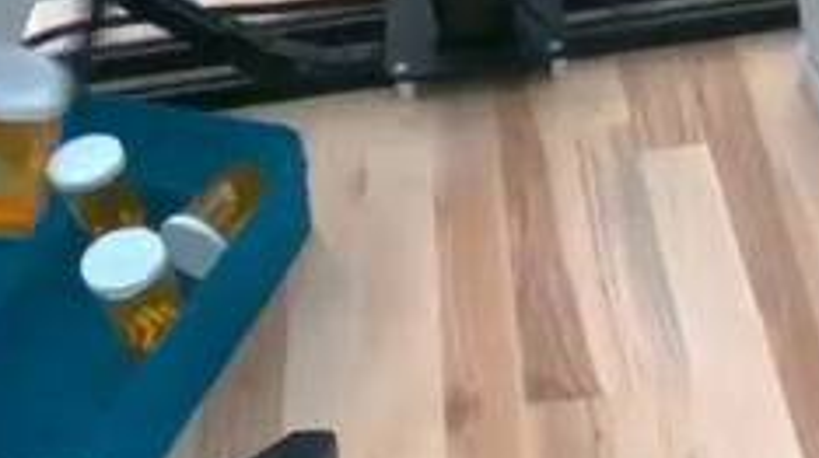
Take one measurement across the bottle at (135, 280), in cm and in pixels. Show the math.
Actual span ≈ 6.2 cm
Edges: (105, 235), (167, 328)
Apparent span = √((167 - 105)² + (328 - 235)²) = 112 px
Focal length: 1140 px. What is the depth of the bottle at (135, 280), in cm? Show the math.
Depth = focal length · actual span / apparent span = 1140 · 6.2 / 112 = 63.1 cm
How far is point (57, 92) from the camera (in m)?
0.441
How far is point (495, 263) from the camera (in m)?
0.682
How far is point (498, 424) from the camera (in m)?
0.600
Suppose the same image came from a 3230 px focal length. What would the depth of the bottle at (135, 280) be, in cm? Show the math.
Depth = focal length · actual span / apparent span = 3230 · 6.2 / 112 = 178.8 cm
